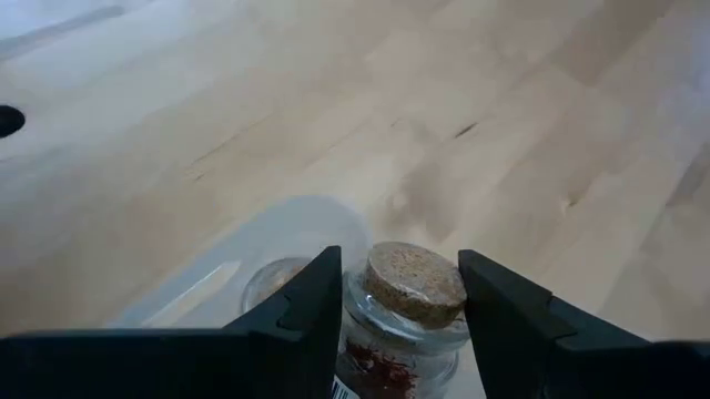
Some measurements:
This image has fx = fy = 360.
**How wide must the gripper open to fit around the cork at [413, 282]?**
Something like 2.6 centimetres.

